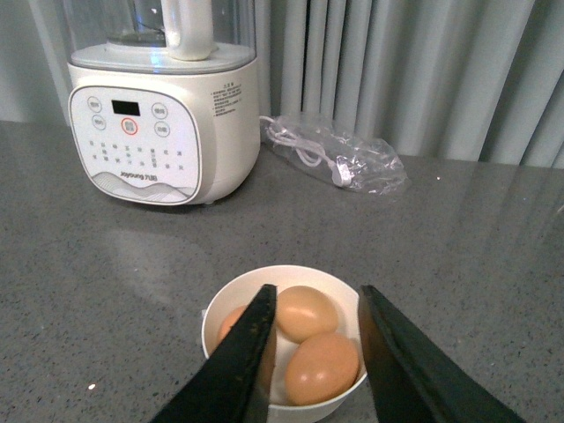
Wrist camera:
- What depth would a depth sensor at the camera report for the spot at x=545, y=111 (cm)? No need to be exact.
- roughly 58 cm
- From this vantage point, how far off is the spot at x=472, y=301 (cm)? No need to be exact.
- roughly 33 cm
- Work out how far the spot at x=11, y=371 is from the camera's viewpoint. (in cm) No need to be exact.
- roughly 25 cm
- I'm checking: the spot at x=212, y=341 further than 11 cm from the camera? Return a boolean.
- true
